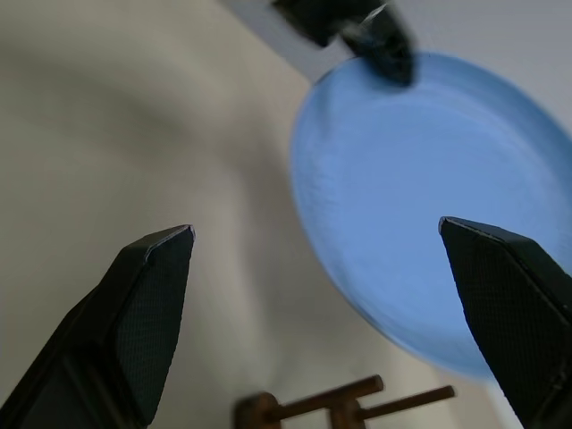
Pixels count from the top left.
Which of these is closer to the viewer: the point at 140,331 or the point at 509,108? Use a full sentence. Of the two, the point at 140,331 and the point at 509,108, the one nearest the camera is the point at 140,331.
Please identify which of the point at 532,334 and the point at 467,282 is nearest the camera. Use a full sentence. Checking the point at 532,334 against the point at 467,282, the one with less depth is the point at 532,334.
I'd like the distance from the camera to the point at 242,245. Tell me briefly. The depth at the point at 242,245 is 28.6 centimetres.
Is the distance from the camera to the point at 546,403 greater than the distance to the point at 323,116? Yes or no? No
